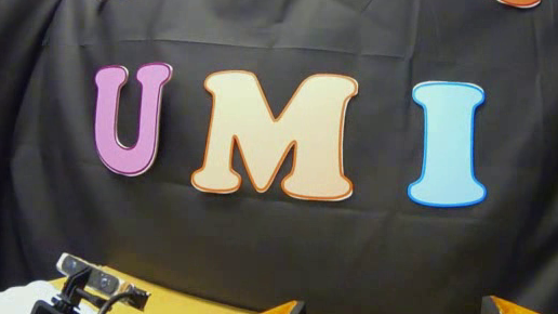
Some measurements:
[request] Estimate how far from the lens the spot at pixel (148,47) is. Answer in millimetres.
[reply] around 868 mm
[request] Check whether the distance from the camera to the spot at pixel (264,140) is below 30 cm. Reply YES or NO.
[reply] NO
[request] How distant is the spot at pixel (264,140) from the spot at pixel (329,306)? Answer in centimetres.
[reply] around 44.4 cm
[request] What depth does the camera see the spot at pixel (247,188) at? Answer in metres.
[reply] around 0.762 m
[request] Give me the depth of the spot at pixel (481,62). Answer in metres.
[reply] around 0.659 m
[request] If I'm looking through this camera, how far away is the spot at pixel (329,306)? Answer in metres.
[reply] around 0.716 m
